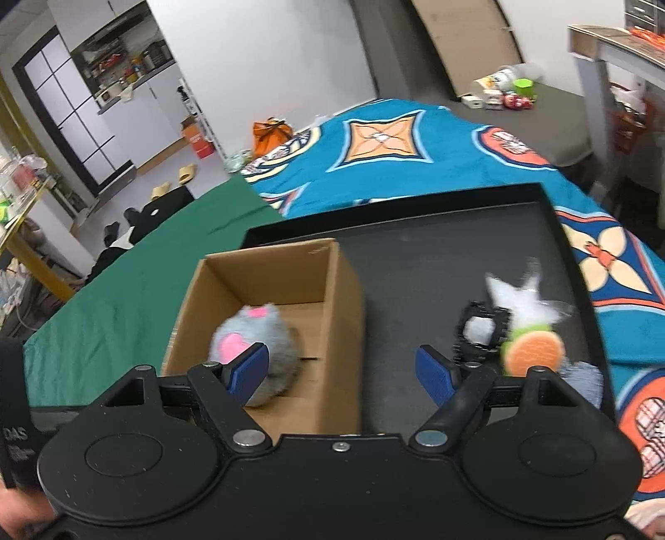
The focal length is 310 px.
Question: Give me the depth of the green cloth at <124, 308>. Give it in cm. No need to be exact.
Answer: approximately 48 centimetres

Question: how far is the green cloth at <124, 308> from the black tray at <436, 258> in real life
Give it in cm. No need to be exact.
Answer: approximately 54 centimetres

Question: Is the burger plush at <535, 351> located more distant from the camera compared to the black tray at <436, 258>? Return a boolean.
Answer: false

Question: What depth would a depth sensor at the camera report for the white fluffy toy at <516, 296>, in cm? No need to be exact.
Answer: approximately 25 centimetres

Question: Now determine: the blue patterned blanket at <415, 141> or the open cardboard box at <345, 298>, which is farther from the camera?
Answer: the blue patterned blanket

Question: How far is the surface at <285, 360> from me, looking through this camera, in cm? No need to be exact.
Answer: approximately 26 centimetres

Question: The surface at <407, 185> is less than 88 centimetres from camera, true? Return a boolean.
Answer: true

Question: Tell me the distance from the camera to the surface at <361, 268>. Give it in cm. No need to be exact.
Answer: approximately 36 centimetres

